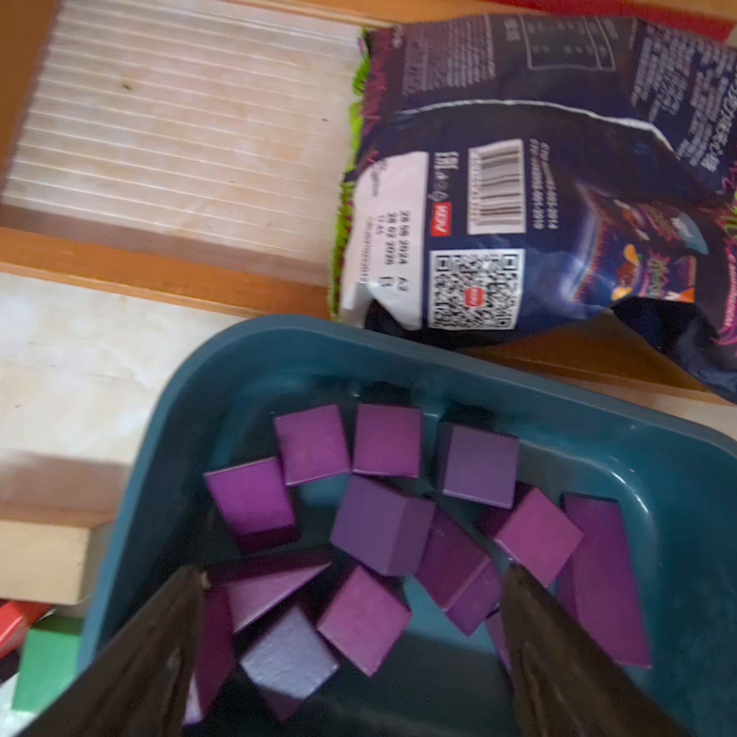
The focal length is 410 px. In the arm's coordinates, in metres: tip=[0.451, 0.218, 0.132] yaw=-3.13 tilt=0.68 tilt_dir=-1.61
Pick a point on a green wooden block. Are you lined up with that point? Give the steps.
Green wooden block: at (46, 674)
Spot straight below the gripper: (341, 525)
Gap right in the image ≈ -0.127 m
Gap up in the image ≈ -0.060 m
Image right, in the arm's axes = (cos(yaw), sin(yaw)) = (cos(-3.13), sin(-3.13)) = (-1.000, -0.012)
Image up, in the arm's axes = (-sin(yaw), cos(yaw)) = (0.012, -1.000)
Move = gap right × image right + gap up × image up = -0.127 × (-1.000, -0.012) + (-0.060) × (0.012, -1.000) = (0.126, 0.062) m
Goal = tip + move = (0.451, 0.218) + (0.126, 0.062) = (0.577, 0.280) m
Distance to move = √(0.126² + 0.062²) = 0.140 m
Lined up (within 0.02 m)? 0.140 ≥ 0.02, so no
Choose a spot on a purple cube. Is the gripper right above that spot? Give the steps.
Purple cube: at (382, 520)
Spot straight below the gripper: (341, 525)
Gap right in the image ≈ 0.018 m
Gap up in the image ≈ 0.003 m
Image right, in the arm's axes = (cos(yaw), sin(yaw)) = (cos(-3.13), sin(-3.13)) = (-1.000, -0.012)
Image up, in the arm's axes = (-sin(yaw), cos(yaw)) = (0.012, -1.000)
Move = gap right × image right + gap up × image up = 0.018 × (-1.000, -0.012) + 0.003 × (0.012, -1.000) = (-0.018, -0.003) m
Goal = tip + move = (0.451, 0.218) + (-0.018, -0.003) = (0.433, 0.215) m
Distance to move = √((-0.018)² + (-0.003)²) = 0.018 m
Lined up (within 0.02 m)? 0.018 < 0.02, so yes
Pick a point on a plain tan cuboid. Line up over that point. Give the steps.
Plain tan cuboid: at (18, 551)
Spot straight below the gripper: (341, 525)
Gap right in the image ≈ -0.136 m
Gap up in the image ≈ -0.009 m
Image right, in the arm's axes = (cos(yaw), sin(yaw)) = (cos(-3.13), sin(-3.13)) = (-1.000, -0.012)
Image up, in the arm's axes = (-sin(yaw), cos(yaw)) = (0.012, -1.000)
Move = gap right × image right + gap up × image up = -0.136 × (-1.000, -0.012) + (-0.009) × (0.012, -1.000) = (0.136, 0.011) m
Goal = tip + move = (0.451, 0.218) + (0.136, 0.011) = (0.587, 0.229) m
Distance to move = √(0.136² + 0.011²) = 0.136 m
Lined up to begin with (within 0.02 m)? 0.136 ≥ 0.02, so no
